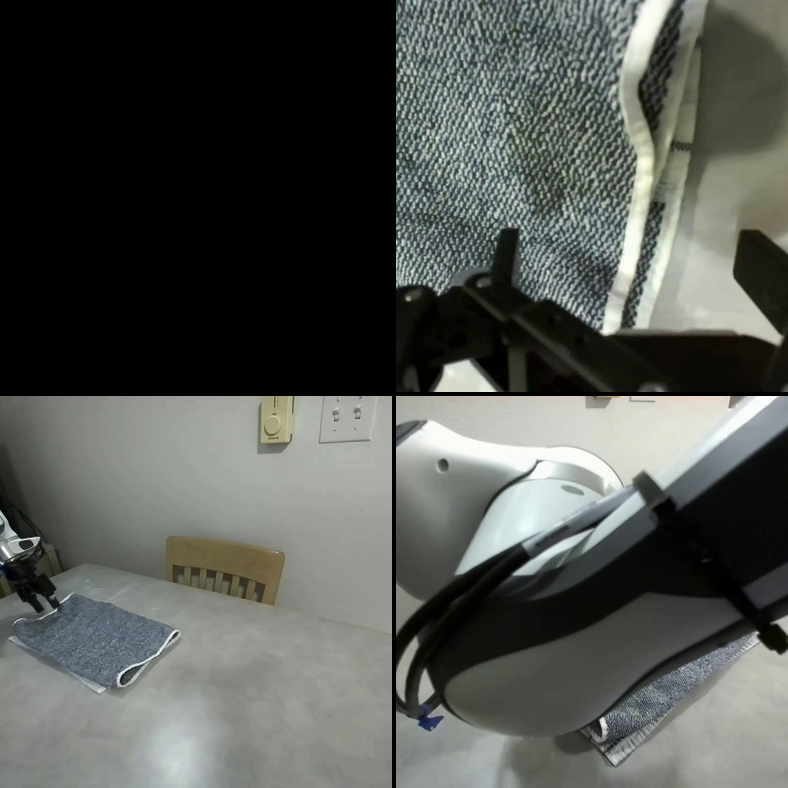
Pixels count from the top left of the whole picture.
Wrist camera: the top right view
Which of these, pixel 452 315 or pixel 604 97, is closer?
pixel 452 315

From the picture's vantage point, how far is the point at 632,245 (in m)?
0.176

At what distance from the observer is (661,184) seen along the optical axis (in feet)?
0.549

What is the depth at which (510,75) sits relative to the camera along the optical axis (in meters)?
0.164

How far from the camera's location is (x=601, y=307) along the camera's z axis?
7.27 inches

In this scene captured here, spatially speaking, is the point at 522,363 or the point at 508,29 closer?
the point at 522,363

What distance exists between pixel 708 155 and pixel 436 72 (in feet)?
0.400

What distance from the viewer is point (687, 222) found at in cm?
18.4

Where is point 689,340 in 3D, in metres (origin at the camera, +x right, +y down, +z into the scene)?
(0.023, 0.034, 0.096)

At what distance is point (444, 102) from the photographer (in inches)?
6.89

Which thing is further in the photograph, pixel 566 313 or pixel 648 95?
pixel 648 95

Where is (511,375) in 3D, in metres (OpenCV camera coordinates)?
(-0.020, 0.044, 0.097)

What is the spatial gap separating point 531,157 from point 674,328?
11.3 centimetres

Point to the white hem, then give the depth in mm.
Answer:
(644, 169), 160 mm

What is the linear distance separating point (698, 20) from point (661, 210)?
2.94 inches

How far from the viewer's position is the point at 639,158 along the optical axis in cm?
15.9

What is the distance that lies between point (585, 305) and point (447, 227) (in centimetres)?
7.8

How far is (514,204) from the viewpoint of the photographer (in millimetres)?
187
